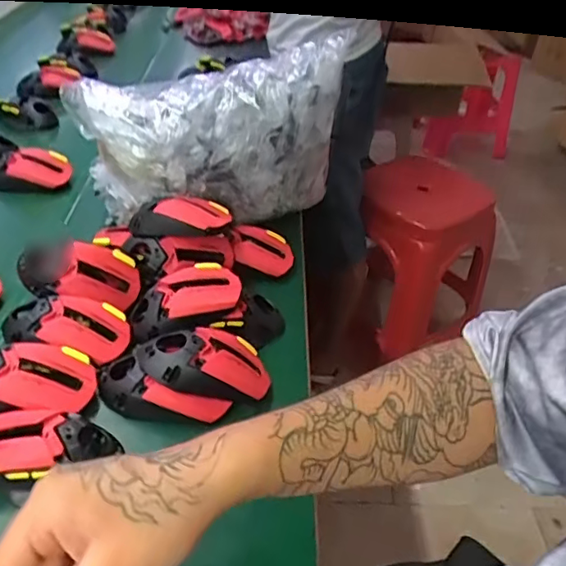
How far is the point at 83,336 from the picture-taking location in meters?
0.518

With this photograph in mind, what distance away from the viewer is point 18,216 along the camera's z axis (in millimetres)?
750

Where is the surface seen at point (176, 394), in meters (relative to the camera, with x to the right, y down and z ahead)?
(-0.091, 0.095, 0.484)

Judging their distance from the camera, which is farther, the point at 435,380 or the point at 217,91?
the point at 217,91

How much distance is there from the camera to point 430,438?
0.377 m

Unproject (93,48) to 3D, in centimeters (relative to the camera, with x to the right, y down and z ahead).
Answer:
(-36.4, -45.0, 109.0)

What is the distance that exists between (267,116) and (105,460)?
1.353 ft

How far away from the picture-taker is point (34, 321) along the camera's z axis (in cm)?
51.6

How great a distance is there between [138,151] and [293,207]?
212mm

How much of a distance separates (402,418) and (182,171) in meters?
0.372

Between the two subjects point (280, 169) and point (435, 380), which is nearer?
point (435, 380)

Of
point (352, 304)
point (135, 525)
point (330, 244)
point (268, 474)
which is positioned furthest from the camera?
point (352, 304)

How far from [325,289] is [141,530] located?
3.426ft

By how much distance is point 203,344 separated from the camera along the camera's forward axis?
49.7 cm

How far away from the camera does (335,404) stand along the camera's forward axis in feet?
1.209

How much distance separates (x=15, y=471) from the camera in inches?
16.14

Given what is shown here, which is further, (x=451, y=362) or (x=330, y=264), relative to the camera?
(x=330, y=264)

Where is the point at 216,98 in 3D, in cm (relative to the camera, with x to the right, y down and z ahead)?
(-7.1, -19.8, 60.6)

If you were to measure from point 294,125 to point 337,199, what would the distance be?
0.456m

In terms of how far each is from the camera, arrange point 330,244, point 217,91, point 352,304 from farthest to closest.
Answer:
point 352,304, point 330,244, point 217,91

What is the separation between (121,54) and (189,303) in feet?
2.877

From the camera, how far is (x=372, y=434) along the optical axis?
363 millimetres

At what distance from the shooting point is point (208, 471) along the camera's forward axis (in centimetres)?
31.7
